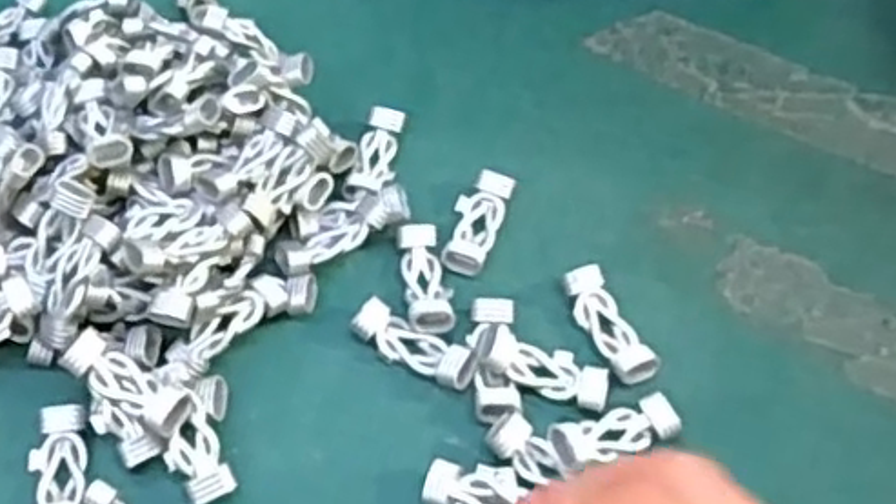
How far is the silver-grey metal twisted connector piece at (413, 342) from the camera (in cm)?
35.7
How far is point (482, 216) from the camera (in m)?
0.387
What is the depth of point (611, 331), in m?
0.358
